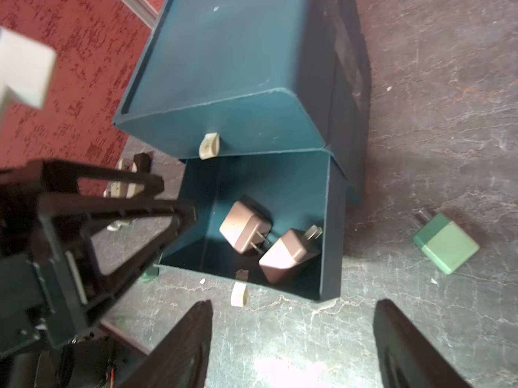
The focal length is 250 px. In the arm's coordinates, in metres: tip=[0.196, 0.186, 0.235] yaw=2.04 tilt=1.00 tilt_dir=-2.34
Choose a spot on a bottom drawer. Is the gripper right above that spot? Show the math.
Bottom drawer: at (297, 184)
Where the gripper would land: (383, 309)
Offset right in the image ≈ -0.064 m
Offset up in the image ≈ 0.121 m
Image right, in the arm's axes = (cos(yaw), sin(yaw)) = (cos(2.04), sin(2.04)) = (-0.452, 0.892)
Image up, in the arm's axes = (-sin(yaw), cos(yaw)) = (-0.892, -0.452)
Move = offset right · image right + offset up · image up = -0.064 · (-0.452, 0.892) + 0.121 · (-0.892, -0.452) = (-0.079, -0.112) m
Target = tip + move = (0.196, 0.186) + (-0.079, -0.112) = (0.117, 0.074) m
Length of the move = √((-0.079)² + (-0.112)²) = 0.137 m
Lined up (within 0.02 m)? 0.137 ≥ 0.02, so no
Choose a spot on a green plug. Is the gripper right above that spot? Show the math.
Green plug: at (442, 239)
Where the gripper would land: (383, 309)
Offset right in the image ≈ 0.070 m
Offset up in the image ≈ 0.060 m
Image right, in the arm's axes = (cos(yaw), sin(yaw)) = (cos(2.04), sin(2.04)) = (-0.452, 0.892)
Image up, in the arm's axes = (-sin(yaw), cos(yaw)) = (-0.892, -0.452)
Move = offset right · image right + offset up · image up = 0.070 · (-0.452, 0.892) + 0.060 · (-0.892, -0.452) = (-0.085, 0.035) m
Target = tip + move = (0.196, 0.186) + (-0.085, 0.035) = (0.111, 0.221) m
Length of the move = √((-0.085)² + 0.035²) = 0.092 m
Lined up (within 0.02 m)? 0.092 ≥ 0.02, so no
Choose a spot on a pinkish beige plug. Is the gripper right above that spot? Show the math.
Pinkish beige plug: at (245, 229)
Where the gripper would land: (383, 309)
Offset right in the image ≈ -0.115 m
Offset up in the image ≈ 0.073 m
Image right, in the arm's axes = (cos(yaw), sin(yaw)) = (cos(2.04), sin(2.04)) = (-0.452, 0.892)
Image up, in the arm's axes = (-sin(yaw), cos(yaw)) = (-0.892, -0.452)
Move = offset right · image right + offset up · image up = -0.115 · (-0.452, 0.892) + 0.073 · (-0.892, -0.452) = (-0.013, -0.136) m
Target = tip + move = (0.196, 0.186) + (-0.013, -0.136) = (0.183, 0.050) m
Length of the move = √((-0.013)² + (-0.136)²) = 0.137 m
Lined up (within 0.02 m)? 0.137 ≥ 0.02, so no
